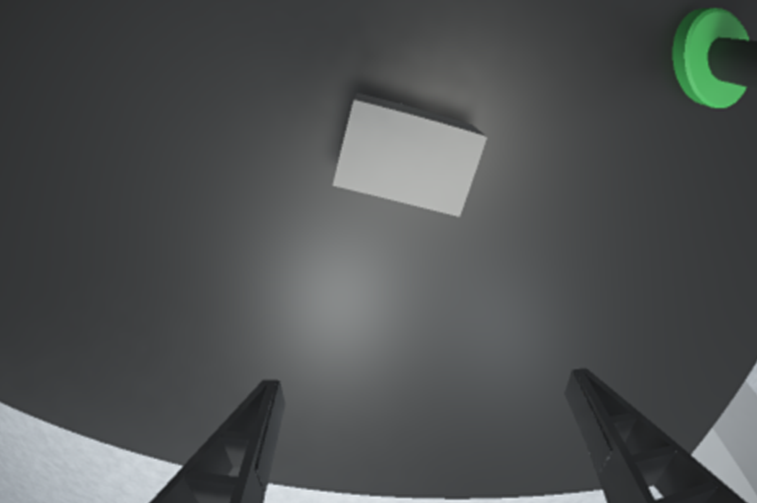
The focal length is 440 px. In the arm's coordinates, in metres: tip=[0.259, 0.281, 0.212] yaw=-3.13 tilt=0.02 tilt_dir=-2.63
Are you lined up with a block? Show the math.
Block: pixel (409, 155)
Spot straight below the gripper: (395, 164)
Error right in the image ≈ 0.010 m
Error up in the image ≈ 0.006 m
Image right, in the arm's axes = (cos(yaw), sin(yaw)) = (cos(-3.13), sin(-3.13)) = (-1.000, -0.012)
Image up, in the arm's axes = (-sin(yaw), cos(yaw)) = (0.012, -1.000)
Move = error right × image right + error up × image up = 0.010 × (-1.000, -0.012) + 0.006 × (0.012, -1.000) = (-0.010, -0.006) m
New position = tip + move = (0.259, 0.281) + (-0.010, -0.006) = (0.249, 0.275) m
Distance to move = √((-0.010)² + (-0.006)²) = 0.012 m
Lined up (within 0.02 m)? 0.012 < 0.02, so yes
